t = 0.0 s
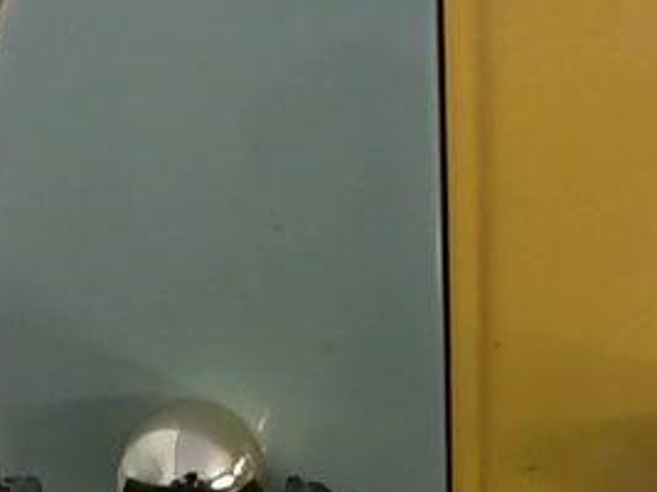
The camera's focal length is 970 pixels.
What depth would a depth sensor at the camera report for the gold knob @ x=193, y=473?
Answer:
about 13.1 centimeters
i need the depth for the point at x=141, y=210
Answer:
about 13.1 centimeters
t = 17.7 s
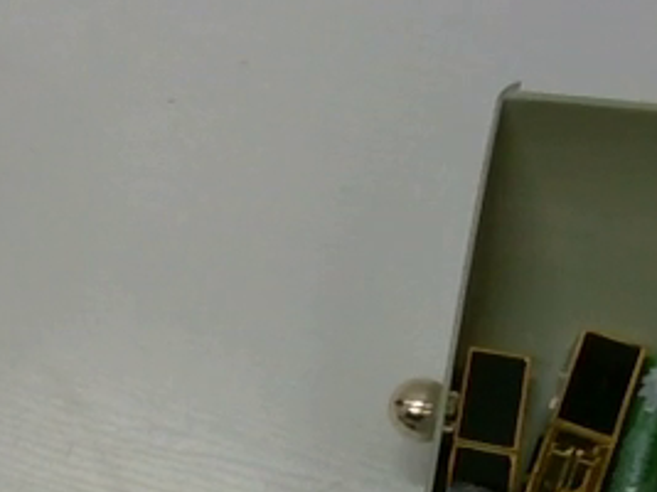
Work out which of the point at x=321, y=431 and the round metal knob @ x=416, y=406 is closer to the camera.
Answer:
the round metal knob @ x=416, y=406
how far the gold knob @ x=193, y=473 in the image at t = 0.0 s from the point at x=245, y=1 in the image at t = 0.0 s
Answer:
about 6.2 centimeters
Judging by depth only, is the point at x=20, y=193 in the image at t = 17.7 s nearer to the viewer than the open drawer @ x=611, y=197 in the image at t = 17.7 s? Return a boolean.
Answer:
false
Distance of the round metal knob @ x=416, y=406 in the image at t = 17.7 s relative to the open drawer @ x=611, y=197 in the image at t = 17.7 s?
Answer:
about 10.2 centimeters
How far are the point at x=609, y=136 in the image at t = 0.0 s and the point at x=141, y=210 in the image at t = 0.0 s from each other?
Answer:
about 5.8 centimeters
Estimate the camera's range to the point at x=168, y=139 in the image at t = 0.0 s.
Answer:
about 12.8 centimeters
